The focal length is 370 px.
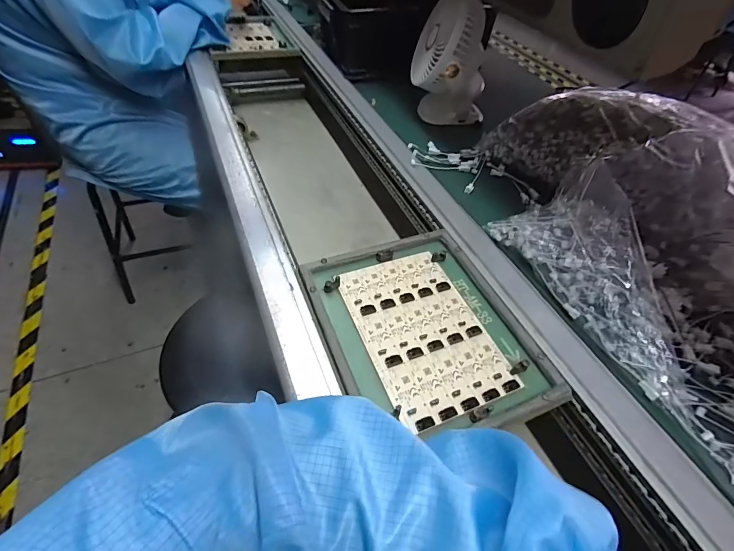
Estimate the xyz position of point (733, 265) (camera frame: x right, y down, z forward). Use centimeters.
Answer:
(42.9, -1.1, 42.8)

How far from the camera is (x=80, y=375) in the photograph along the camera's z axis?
1089mm

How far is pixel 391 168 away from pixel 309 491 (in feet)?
1.577

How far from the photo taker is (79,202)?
1.519 m

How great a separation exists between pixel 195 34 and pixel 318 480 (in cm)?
88.1

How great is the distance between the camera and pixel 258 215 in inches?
18.67

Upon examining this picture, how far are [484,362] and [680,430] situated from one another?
0.179m

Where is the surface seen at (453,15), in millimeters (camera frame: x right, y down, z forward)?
(129, -387, 544)

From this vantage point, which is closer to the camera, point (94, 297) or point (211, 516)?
point (211, 516)

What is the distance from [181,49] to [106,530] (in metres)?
0.852

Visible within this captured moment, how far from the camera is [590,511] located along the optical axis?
19.4 cm

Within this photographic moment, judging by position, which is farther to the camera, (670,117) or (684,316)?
(670,117)

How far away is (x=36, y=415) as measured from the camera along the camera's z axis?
1.005 meters

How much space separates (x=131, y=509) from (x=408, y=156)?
1.765 feet

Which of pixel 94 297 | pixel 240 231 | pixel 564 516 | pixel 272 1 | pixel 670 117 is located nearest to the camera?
pixel 564 516

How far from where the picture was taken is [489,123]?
0.673 metres

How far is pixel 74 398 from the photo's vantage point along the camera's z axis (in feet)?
3.428

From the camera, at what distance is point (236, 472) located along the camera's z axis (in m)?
0.228

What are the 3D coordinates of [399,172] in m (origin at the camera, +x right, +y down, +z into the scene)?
(0.051, -0.161, 0.573)

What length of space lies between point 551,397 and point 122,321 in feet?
4.326

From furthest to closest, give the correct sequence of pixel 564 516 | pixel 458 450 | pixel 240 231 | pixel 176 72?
pixel 176 72 → pixel 240 231 → pixel 458 450 → pixel 564 516

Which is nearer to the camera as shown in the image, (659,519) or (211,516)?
(211,516)

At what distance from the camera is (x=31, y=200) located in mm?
1534
